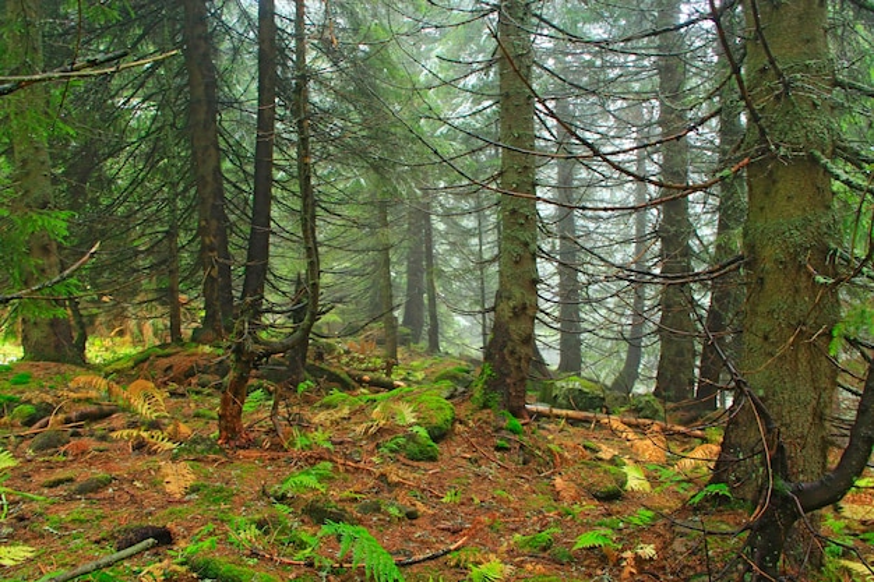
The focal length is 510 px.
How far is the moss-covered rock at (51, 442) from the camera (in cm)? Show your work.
Opposite edges: (28, 446), (69, 436)
Physical size: about 37.6 cm
Apparent size = sqrt((69 - 28)^2 + (446 - 436)^2) = 42 px
Depth = focal length * physical size / apparent size = 510 * 37.6 / 42 = 456.6 cm
